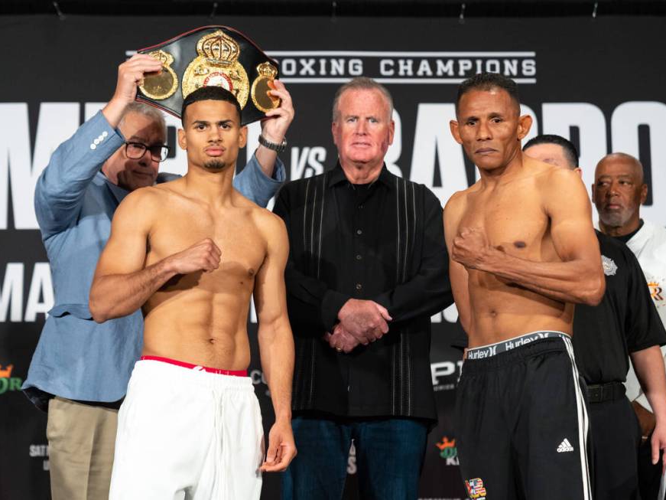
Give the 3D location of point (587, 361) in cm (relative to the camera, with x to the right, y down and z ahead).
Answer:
(92, 41, 327)

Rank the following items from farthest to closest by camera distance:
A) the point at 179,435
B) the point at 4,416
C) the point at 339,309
1. the point at 4,416
2. the point at 339,309
3. the point at 179,435

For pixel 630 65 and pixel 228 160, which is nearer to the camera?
pixel 228 160

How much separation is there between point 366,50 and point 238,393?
2.69 metres

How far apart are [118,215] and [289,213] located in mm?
952

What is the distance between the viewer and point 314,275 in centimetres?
333

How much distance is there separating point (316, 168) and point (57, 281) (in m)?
1.84

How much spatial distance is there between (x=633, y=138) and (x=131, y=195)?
3006mm

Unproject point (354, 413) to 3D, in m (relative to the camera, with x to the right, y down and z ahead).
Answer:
(0.07, 0.56, 3.14)

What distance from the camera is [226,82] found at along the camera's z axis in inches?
122

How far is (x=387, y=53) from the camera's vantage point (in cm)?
478

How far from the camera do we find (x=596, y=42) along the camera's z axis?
4.79 meters

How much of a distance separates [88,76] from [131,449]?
2869 mm

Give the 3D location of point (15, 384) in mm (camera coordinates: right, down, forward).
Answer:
(-1590, 675, 4563)

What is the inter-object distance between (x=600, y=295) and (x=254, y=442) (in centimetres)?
108

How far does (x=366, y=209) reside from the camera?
11.2 ft

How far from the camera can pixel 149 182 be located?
3.47 metres

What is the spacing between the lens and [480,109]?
2846mm

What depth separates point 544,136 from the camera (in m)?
3.78

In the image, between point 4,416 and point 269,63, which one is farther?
point 4,416

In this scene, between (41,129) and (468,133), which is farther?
(41,129)

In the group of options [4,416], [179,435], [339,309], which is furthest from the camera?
[4,416]

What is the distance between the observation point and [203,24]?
4782 millimetres
